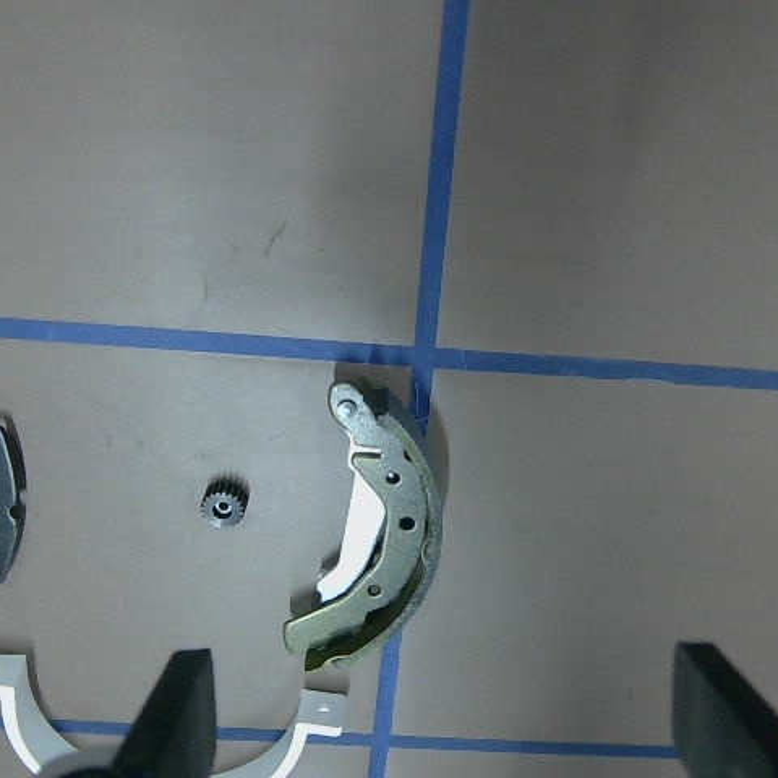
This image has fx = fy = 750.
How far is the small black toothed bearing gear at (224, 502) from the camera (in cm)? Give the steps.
True span: about 2.3 cm
Opposite edges: (224, 478), (224, 525)
Span in the image = 525 - 478 = 47 px
Depth = focal length * true span / span in the image = 750 * 2.3 / 47 = 36.7 cm
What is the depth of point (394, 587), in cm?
37.9
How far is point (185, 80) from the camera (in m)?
0.303
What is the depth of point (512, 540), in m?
0.392
